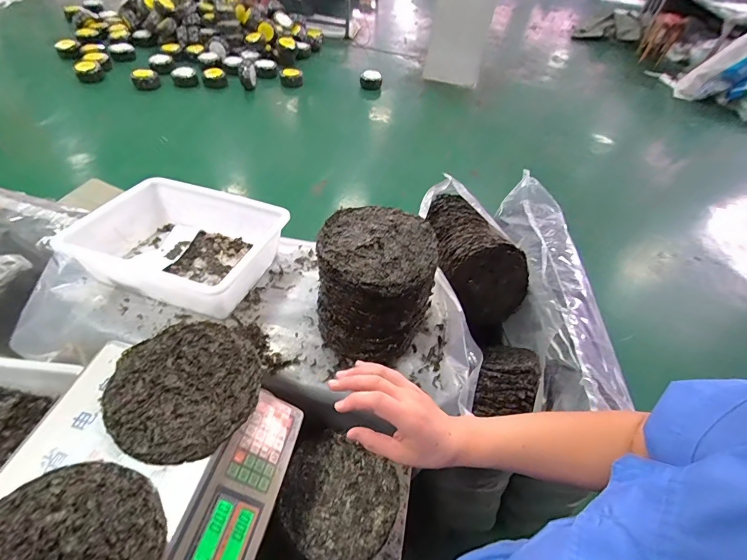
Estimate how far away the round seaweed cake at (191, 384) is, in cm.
51.9
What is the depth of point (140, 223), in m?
0.734
